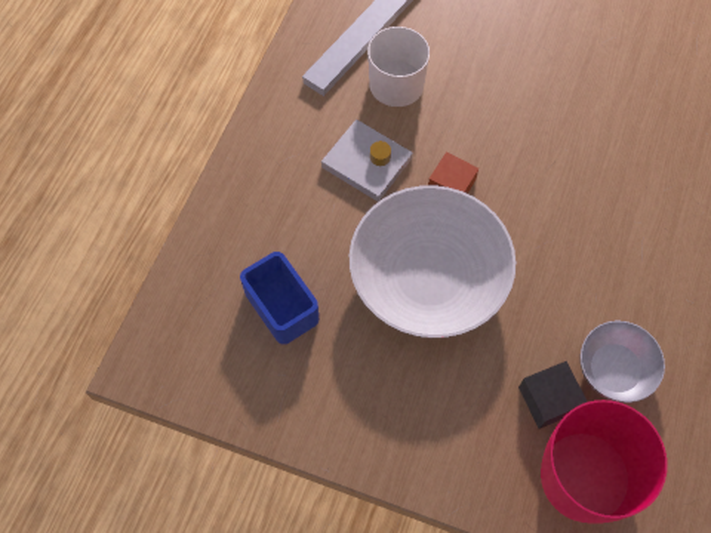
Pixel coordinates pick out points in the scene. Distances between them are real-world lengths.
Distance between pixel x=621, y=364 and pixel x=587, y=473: 5 inches
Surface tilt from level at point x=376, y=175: 0 degrees
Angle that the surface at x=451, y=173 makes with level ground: 0 degrees
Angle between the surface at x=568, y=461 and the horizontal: 0 degrees
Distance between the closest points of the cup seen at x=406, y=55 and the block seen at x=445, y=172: 3 inches
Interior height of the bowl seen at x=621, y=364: 1 inch
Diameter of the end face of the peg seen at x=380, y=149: 1 inch
